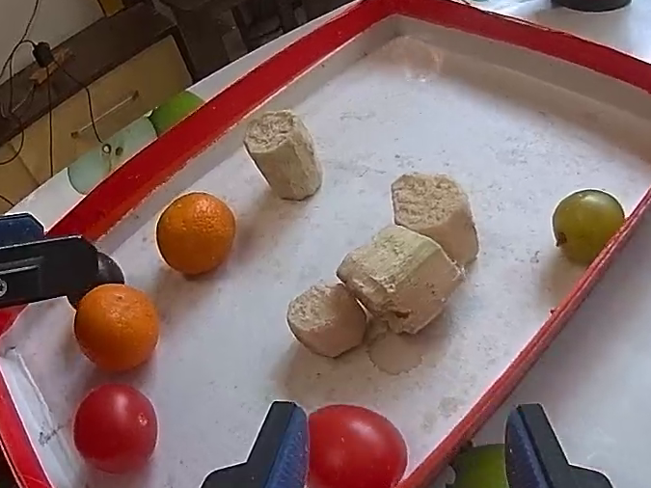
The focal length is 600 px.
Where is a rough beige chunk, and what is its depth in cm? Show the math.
Location: (399, 274)
Edge pixels: (370, 241), (437, 315)
Size in the image = sqrt((437 - 370)**2 + (315 - 241)**2) = 100 px
True size ~ 3.3 cm
Distance = focal length * true size / size in the image = 600 * 3.3 / 100 = 19.8 cm
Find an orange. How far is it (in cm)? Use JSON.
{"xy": [196, 230], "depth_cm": 23.3}
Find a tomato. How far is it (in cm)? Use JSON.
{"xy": [357, 461], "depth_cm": 16.1}
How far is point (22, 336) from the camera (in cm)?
24.7
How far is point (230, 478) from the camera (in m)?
0.09
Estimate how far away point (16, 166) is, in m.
1.45
